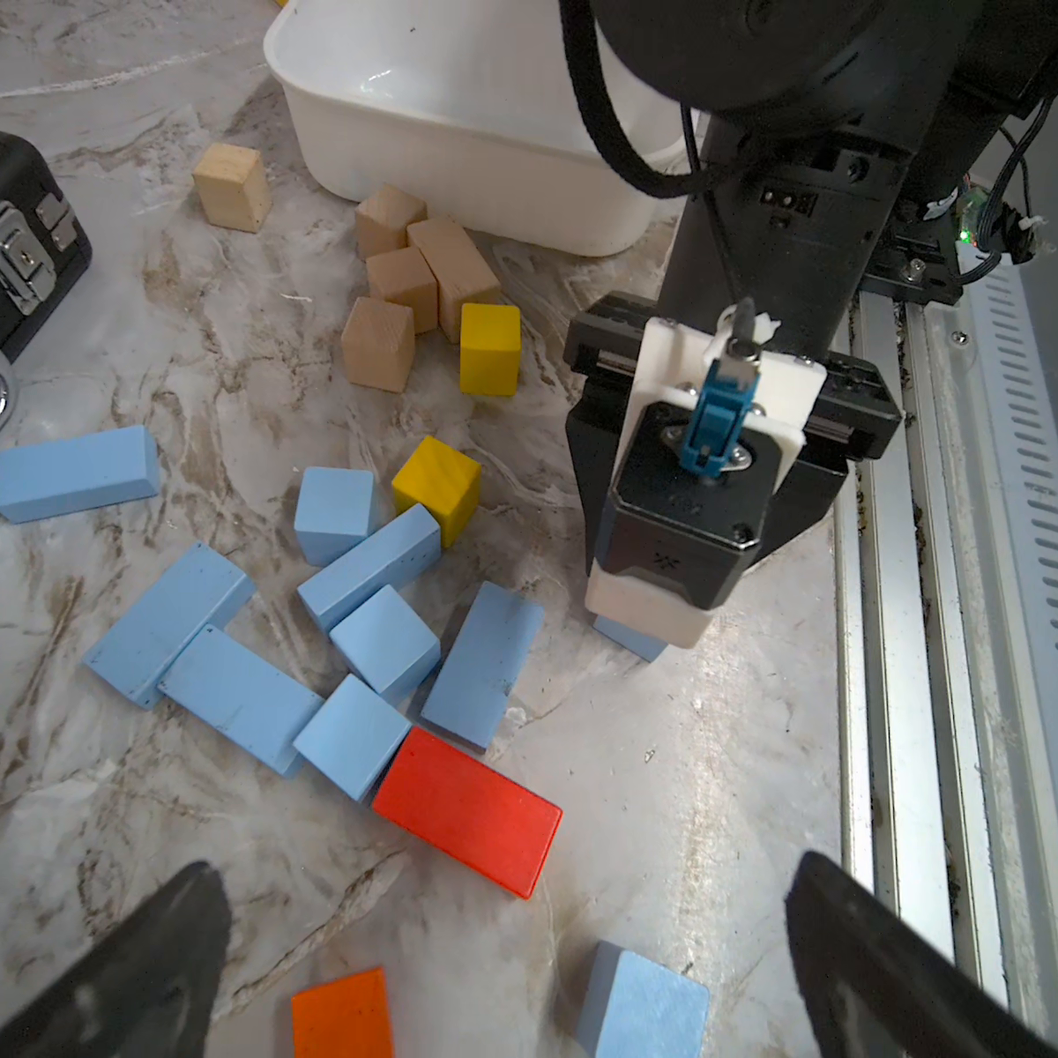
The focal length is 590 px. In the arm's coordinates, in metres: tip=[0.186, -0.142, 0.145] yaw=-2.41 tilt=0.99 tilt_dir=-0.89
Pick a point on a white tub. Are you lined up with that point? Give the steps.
White tub: pixel (390, 115)
Going straight down, the gripper lands at: (483, 901)
Gap right in the image: about -0.055 m
Gap up in the image: about 0.334 m
Image right, in the arm's axes = (cos(yaw), sin(yaw)) = (cos(-2.41), sin(-2.41)) = (-0.744, -0.668)
Image up, in the arm's axes = (-sin(yaw), cos(yaw)) = (0.668, -0.744)
Move = gap right * image right + gap up * image up = -0.055 * (-0.744, -0.668) + 0.334 * (0.668, -0.744) = (0.264, -0.212) m
Target = tip + move = (0.186, -0.142) + (0.264, -0.212) = (0.450, -0.354) m
Distance to move = sqrt(0.264^2 + (-0.212)^2) = 0.339 m
Lined up (within 0.02 m)? 0.339 >= 0.02, so no
